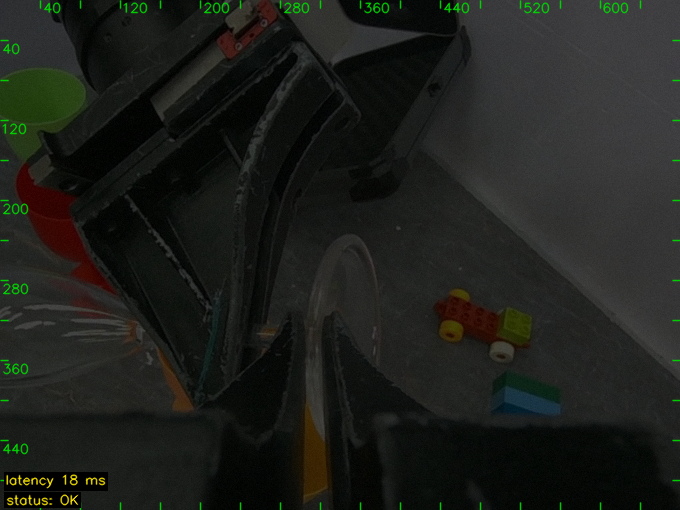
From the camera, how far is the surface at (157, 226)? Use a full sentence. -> As far as I can tell, the surface at (157, 226) is 0.170 m from the camera.
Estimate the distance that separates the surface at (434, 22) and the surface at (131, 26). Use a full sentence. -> Measured point to point, the surface at (434, 22) and the surface at (131, 26) are 0.106 m apart.
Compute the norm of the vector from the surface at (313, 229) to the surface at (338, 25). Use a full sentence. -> The distance separating the surface at (313, 229) and the surface at (338, 25) is roughly 0.476 m.
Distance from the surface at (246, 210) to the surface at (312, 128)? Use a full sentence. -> In the real scene, the surface at (312, 128) and the surface at (246, 210) are separated by 0.039 m, point to point.
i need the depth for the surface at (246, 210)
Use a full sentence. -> The distance from the camera to the surface at (246, 210) is 0.156 m.
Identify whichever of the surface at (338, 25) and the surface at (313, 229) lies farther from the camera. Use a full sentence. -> Of the two, the surface at (338, 25) and the surface at (313, 229), the farther is the surface at (313, 229).
